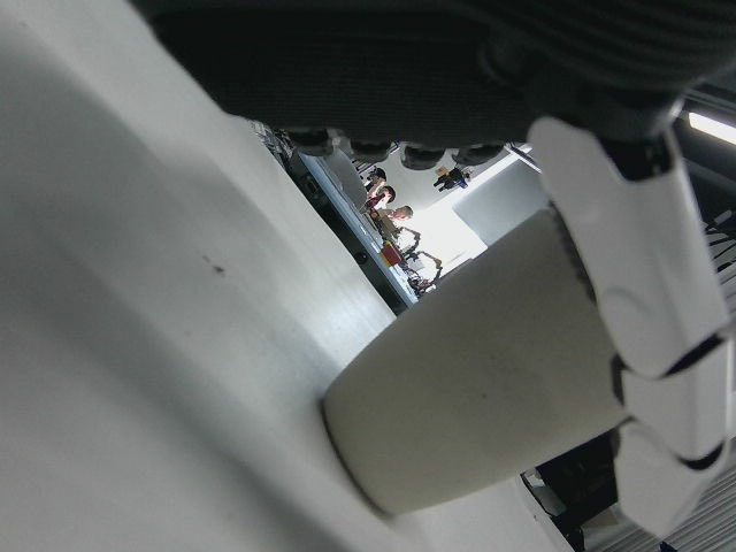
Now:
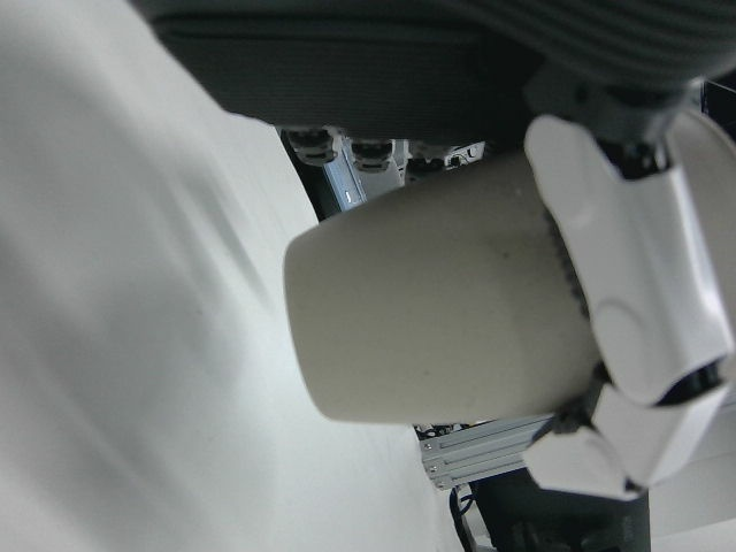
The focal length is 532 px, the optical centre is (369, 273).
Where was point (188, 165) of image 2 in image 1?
[318, 284]
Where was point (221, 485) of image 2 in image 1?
[448, 521]
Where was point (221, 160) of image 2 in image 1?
[319, 263]
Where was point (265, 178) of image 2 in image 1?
[332, 256]
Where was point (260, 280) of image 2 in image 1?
hidden
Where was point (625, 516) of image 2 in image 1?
hidden
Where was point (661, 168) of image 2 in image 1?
on the gripper
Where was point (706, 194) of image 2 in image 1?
out of view
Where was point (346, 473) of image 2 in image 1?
hidden
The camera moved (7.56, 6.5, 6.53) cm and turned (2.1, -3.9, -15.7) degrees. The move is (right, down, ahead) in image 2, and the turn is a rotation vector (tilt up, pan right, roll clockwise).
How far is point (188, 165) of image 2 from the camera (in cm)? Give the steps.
In image 1: (318, 284)
Lens distortion: small
Without the rotation = (318, 284) rotated by (-2.1, 3.9, 15.7) degrees = (350, 294)
Shift in x = 350 - 188 = 162 px
Pixels from centre = 350 - 369 = -19 px
Depth = (focal length * move right - pixels from centre * move ahead) / shift = (532 * 7.56 - (-19) * 6.53) / 162 = (4021.92 - (-124.07)) / 162 = 4145.99 / 162 = 25.6 cm
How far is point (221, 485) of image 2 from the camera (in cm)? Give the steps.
In image 1: (448, 521)
Lens distortion: small
Without the rotation = (448, 521) rotated by (-2.1, 3.9, 15.7) degrees = (412, 565)
Shift in x = 412 - 221 = 191 px
Pixels from centre = 412 - 369 = 43 px
Depth = (focal length * move right - pixels from centre * move ahead) / shift = (532 * 7.56 - 43 * 6.53) / 191 = (4021.92 - 280.79) / 191 = 3741.13 / 191 = 19.6 cm
